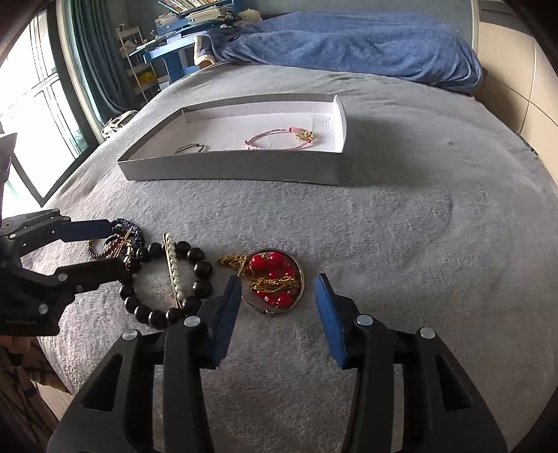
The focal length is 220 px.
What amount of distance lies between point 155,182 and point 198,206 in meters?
0.097

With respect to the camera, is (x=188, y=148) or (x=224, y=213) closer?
(x=224, y=213)

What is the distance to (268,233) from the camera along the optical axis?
169mm

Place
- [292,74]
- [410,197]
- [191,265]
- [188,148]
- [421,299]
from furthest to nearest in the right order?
[292,74] > [188,148] > [410,197] > [191,265] > [421,299]

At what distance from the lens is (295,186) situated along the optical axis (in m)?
0.203

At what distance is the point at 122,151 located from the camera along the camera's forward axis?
0.338 meters

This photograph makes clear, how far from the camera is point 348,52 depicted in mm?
633

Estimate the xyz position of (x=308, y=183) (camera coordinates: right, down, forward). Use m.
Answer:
(0.031, -0.044, 0.203)

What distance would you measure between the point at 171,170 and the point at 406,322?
0.871 ft

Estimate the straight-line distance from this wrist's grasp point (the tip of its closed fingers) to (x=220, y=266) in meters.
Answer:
0.050

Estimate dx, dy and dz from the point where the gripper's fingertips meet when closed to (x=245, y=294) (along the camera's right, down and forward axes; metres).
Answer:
(-0.022, 0.007, 0.008)

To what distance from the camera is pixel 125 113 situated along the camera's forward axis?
1.268 metres

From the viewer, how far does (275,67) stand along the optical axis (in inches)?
28.59

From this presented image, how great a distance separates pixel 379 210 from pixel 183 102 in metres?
0.580

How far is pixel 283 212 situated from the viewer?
0.598 ft

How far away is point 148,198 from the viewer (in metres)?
0.222

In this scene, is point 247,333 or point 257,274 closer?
point 247,333

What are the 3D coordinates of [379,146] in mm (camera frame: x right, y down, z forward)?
(134, -107, 242)

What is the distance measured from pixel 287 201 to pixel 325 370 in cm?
14.0

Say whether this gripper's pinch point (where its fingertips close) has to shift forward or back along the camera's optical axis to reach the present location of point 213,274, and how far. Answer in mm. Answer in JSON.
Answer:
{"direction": "forward", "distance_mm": 21}

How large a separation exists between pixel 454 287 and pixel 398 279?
0.052m

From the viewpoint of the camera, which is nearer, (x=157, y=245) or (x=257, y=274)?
(x=257, y=274)

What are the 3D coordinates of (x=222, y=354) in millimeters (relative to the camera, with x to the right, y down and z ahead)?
(-21, 49, 72)

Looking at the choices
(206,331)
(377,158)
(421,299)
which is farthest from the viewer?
(377,158)

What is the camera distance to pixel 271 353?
0.361 ft

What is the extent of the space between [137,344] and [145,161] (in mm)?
225

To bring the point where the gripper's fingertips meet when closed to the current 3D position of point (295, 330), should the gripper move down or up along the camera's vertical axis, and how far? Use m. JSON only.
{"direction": "down", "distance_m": 0.024}
